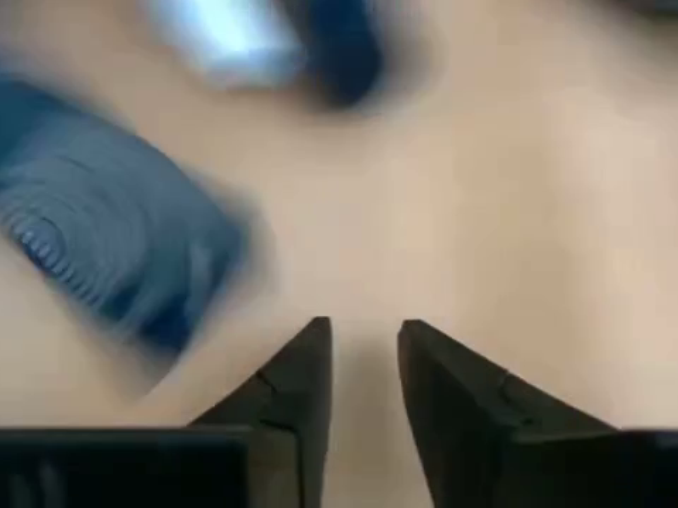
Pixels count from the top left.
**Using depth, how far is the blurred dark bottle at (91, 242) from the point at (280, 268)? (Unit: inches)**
From the blurred dark bottle at (91, 242) to the point at (280, 268) it is 1.9 inches.

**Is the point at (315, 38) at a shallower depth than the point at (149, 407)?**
No.

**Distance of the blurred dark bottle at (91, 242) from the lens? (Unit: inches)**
Looking through the camera, the blurred dark bottle at (91, 242) is about 4.5 inches away.

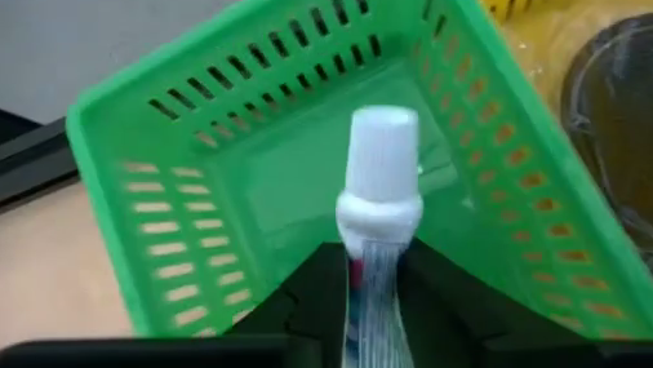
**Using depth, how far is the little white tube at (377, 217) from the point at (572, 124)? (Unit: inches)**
From the little white tube at (377, 217) to the point at (572, 124) it is 3.6 inches.

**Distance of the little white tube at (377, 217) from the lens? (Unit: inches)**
Looking through the camera, the little white tube at (377, 217) is about 3.6 inches away.

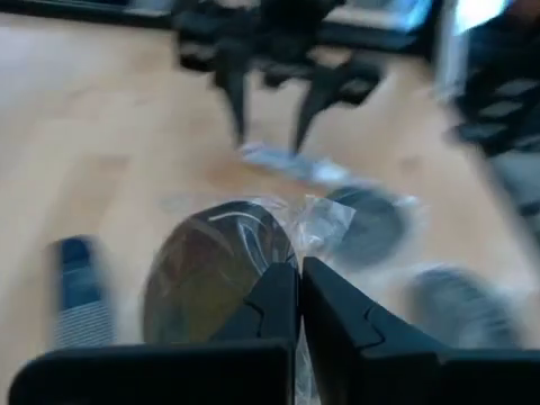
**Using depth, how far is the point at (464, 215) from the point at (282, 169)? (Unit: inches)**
From the point at (464, 215) to the point at (282, 169) it is 6.9 inches.

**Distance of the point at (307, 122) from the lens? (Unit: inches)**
Looking through the camera, the point at (307, 122) is about 11.8 inches away.

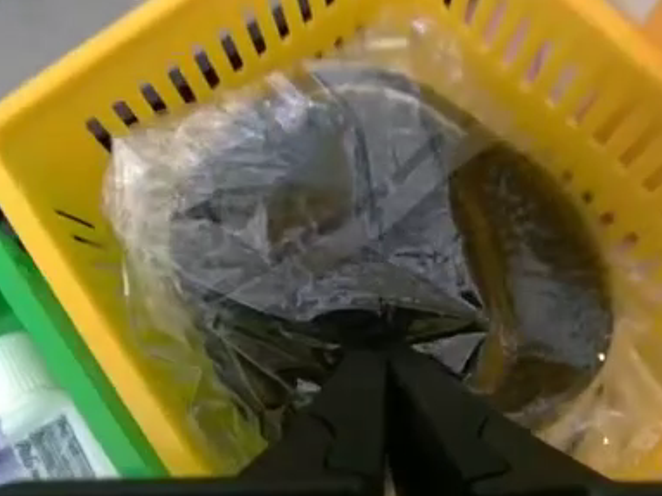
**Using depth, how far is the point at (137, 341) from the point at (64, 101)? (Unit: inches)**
From the point at (137, 341) to the point at (64, 101) it is 2.1 inches.

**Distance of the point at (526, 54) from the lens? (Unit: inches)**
Looking through the camera, the point at (526, 54) is about 5.0 inches away.

